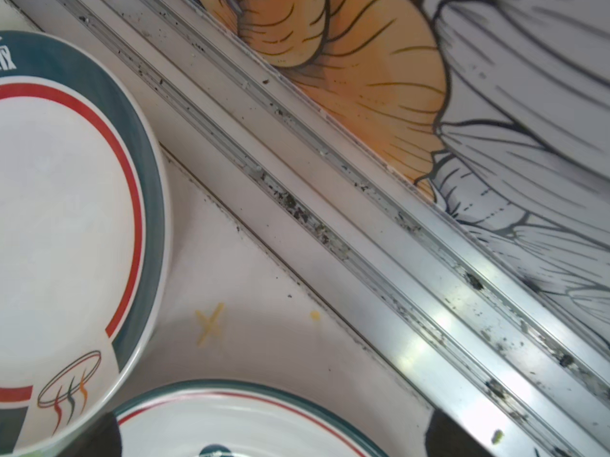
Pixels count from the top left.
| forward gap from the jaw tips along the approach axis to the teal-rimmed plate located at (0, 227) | 112 millimetres. |
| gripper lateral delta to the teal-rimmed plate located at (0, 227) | Left 164 millimetres. |
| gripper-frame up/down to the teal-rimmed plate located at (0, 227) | Up 9 millimetres. |
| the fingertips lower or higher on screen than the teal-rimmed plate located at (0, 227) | Lower. |
